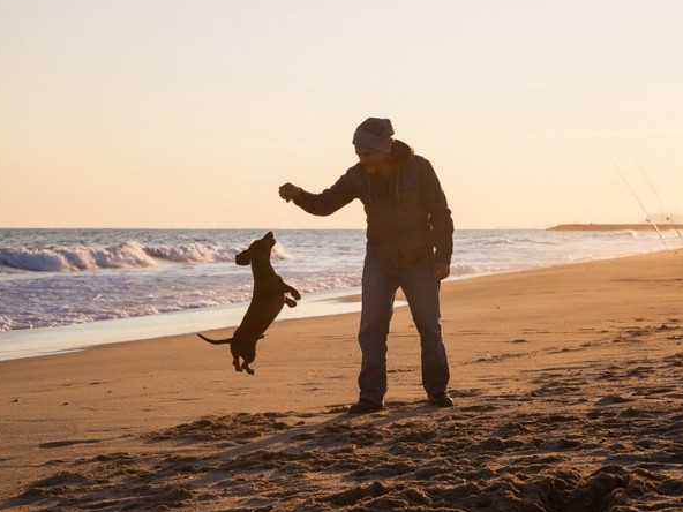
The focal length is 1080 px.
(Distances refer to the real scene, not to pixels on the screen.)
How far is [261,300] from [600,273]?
722 inches

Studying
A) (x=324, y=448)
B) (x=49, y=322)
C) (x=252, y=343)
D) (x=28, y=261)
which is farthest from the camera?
(x=28, y=261)

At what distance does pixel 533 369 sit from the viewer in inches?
324

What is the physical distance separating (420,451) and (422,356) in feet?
6.50

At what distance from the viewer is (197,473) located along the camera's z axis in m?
4.91

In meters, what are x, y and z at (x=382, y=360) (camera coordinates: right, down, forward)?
(0.26, 0.67, 6.95)

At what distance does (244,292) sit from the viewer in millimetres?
20473

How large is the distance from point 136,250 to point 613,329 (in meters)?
28.0

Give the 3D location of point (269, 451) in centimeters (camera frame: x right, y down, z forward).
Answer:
(-35, 96, 531)

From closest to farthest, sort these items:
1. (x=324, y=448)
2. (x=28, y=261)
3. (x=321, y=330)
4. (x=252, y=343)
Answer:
(x=324, y=448) < (x=252, y=343) < (x=321, y=330) < (x=28, y=261)

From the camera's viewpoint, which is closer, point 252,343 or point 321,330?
point 252,343

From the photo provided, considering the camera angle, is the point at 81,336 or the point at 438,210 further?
the point at 81,336

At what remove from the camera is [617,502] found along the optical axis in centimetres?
383

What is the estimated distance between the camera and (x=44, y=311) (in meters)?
16.1

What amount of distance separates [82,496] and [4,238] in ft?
225

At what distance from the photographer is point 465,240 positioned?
67.8 metres

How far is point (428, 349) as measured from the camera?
23.0ft

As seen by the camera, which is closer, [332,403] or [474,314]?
[332,403]

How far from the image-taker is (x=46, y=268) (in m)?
33.5

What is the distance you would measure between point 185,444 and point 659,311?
905cm

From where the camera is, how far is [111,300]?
1805cm

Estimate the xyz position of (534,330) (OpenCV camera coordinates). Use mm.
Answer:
(2080, 801, 11628)

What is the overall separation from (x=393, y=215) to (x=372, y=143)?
20.4 inches
